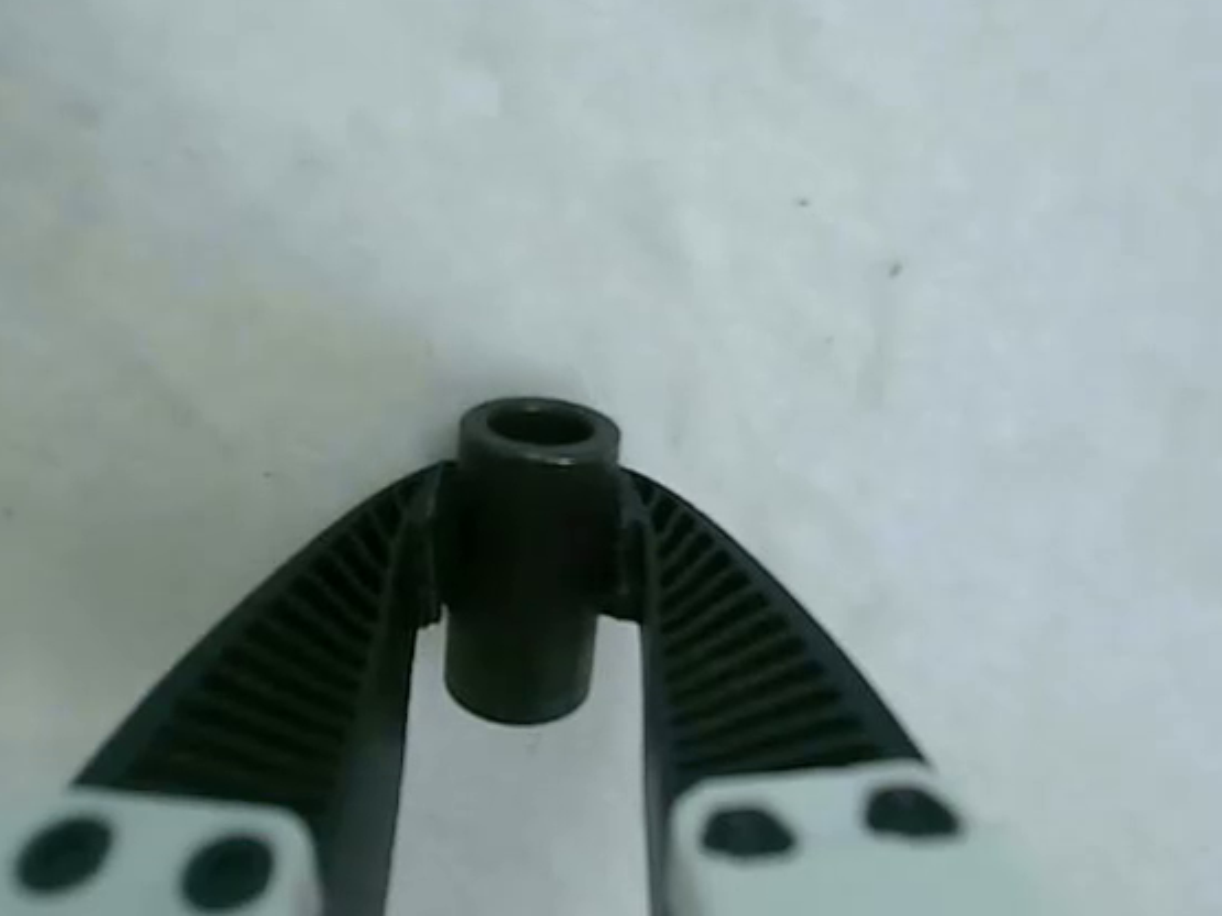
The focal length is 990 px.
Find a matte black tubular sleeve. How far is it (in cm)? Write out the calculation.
Pixel: (531, 584)
Edge pixels: (514, 724), (542, 399)
Size in the image = √((542 − 514)² + (724 − 399)²) = 326 px
True size ≈ 4.1 cm
Distance from the camera = focal length × true size / size in the image = 990 × 4.1 / 326 = 12.5 cm
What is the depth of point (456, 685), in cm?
12.8
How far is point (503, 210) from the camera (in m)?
0.120
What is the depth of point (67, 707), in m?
0.138
